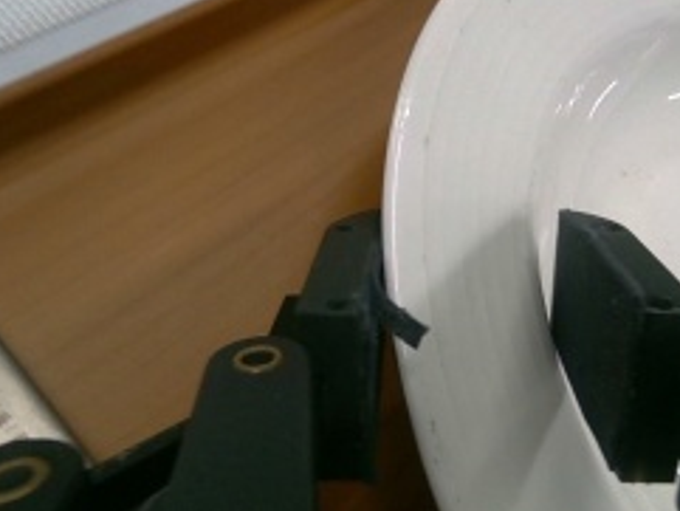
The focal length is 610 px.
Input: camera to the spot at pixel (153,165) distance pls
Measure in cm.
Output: 12.4cm
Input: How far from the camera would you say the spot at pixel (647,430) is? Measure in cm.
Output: 7.0cm
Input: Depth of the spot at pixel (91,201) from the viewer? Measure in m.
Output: 0.118m
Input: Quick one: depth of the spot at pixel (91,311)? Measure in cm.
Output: 11.1cm
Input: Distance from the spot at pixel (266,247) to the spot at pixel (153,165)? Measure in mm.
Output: 27mm
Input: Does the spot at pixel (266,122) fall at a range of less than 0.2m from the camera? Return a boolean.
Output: true
